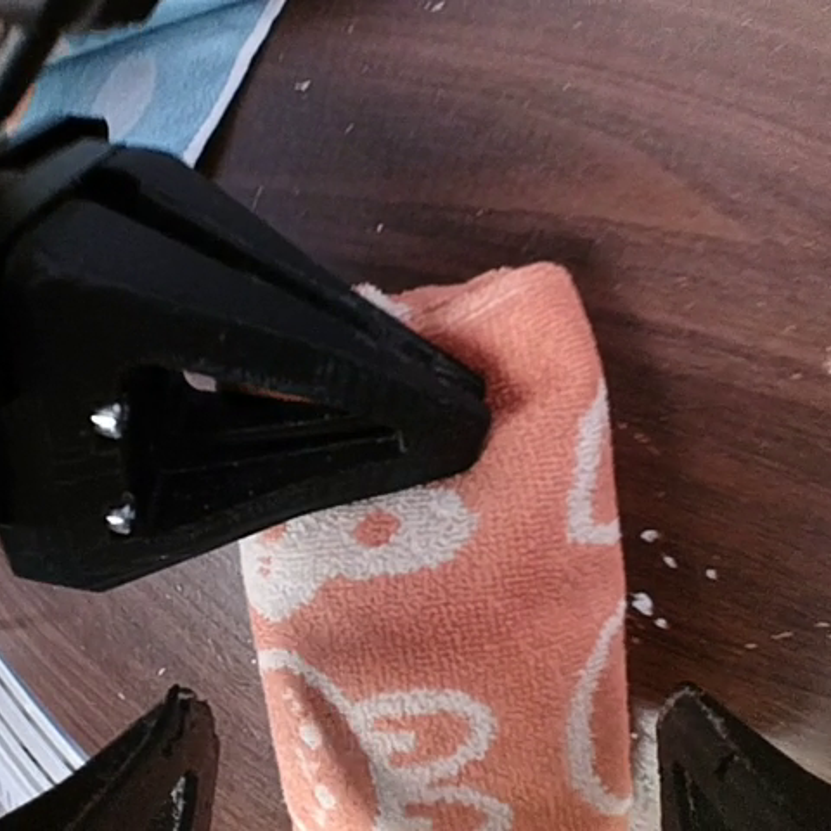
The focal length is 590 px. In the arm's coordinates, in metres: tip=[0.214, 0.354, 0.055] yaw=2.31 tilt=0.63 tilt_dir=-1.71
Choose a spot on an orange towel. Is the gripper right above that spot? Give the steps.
Orange towel: at (440, 622)
Spot straight below the gripper: (439, 720)
Offset right in the picture ≈ -0.001 m
Offset up in the picture ≈ 0.018 m
Picture right, in the arm's axes = (cos(yaw), sin(yaw)) = (cos(2.31), sin(2.31)) = (-0.674, 0.739)
Picture up, in the arm's axes = (-sin(yaw), cos(yaw)) = (-0.739, -0.674)
Move = offset right · picture right + offset up · picture up = -0.001 · (-0.674, 0.739) + 0.018 · (-0.739, -0.674) = (-0.013, -0.013) m
New position = tip + move = (0.214, 0.354) + (-0.013, -0.013) = (0.201, 0.341) m
Distance to move = √((-0.013)² + (-0.013)²) = 0.018 m
Lined up (within 0.02 m)? 0.018 < 0.02, so yes
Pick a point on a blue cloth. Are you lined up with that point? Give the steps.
Blue cloth: at (163, 78)
Spot straight below the gripper: (439, 720)
Offset right in the picture ≈ -0.124 m
Offset up in the picture ≈ 0.189 m
Picture right, in the arm's axes = (cos(yaw), sin(yaw)) = (cos(2.31), sin(2.31)) = (-0.674, 0.739)
Picture up, in the arm's axes = (-sin(yaw), cos(yaw)) = (-0.739, -0.674)
Move = offset right · picture right + offset up · picture up = -0.124 · (-0.674, 0.739) + 0.189 · (-0.739, -0.674) = (-0.056, -0.219) m
New position = tip + move = (0.214, 0.354) + (-0.056, -0.219) = (0.158, 0.135) m
Distance to move = √((-0.056)² + (-0.219)²) = 0.226 m
Lined up (within 0.02 m)? 0.226 ≥ 0.02, so no
